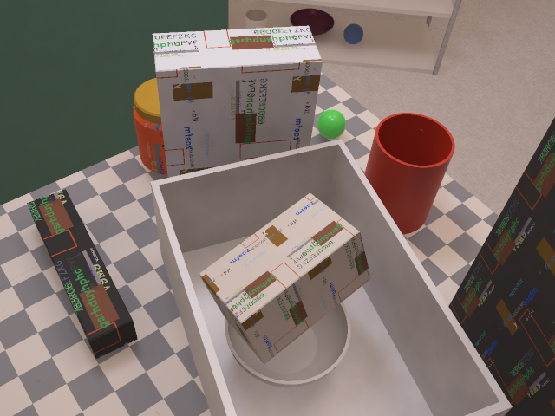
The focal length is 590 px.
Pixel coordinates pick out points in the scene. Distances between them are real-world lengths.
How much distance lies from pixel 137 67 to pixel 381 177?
540 mm

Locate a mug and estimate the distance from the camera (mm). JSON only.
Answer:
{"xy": [403, 179], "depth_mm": 615}

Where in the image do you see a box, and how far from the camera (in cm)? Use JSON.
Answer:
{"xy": [288, 276], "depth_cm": 47.6}

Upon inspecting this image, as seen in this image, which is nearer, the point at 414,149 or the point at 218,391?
the point at 218,391

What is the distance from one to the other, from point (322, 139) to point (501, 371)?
1.217 feet

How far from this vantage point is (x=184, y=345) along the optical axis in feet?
1.894

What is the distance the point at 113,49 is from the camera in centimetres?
93.7

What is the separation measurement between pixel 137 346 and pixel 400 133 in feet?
1.209

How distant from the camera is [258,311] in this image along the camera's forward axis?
1.517ft

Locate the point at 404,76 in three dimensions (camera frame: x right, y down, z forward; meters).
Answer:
(0.416, -0.430, 1.916)

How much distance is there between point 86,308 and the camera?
1.817ft

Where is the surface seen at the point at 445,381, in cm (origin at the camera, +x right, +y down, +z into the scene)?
(14.5, 15.1, 50.7)

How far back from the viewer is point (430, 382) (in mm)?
534

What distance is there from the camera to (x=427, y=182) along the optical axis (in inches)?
24.35

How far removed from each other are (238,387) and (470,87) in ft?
5.264

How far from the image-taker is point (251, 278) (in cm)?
48.4

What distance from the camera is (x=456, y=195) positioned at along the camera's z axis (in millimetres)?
731

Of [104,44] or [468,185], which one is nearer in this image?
[104,44]

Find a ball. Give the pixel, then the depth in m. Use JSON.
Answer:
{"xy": [331, 124], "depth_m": 0.754}
